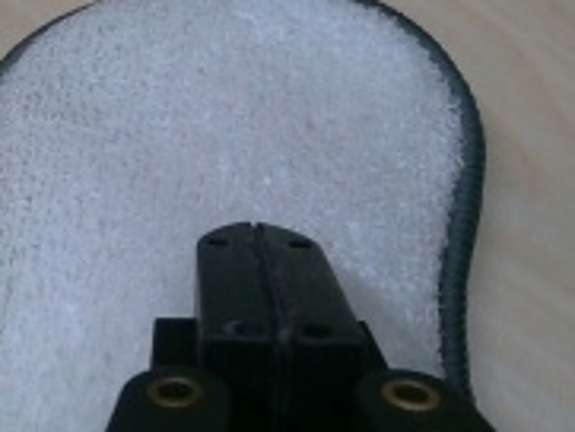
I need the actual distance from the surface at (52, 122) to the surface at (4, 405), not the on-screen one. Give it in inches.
2.3 in
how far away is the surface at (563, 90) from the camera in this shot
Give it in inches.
6.1 in
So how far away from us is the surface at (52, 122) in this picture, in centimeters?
13.1 cm
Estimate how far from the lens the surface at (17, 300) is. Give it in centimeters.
10.8 cm
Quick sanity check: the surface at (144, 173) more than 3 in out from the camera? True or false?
true
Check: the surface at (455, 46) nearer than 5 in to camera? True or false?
false
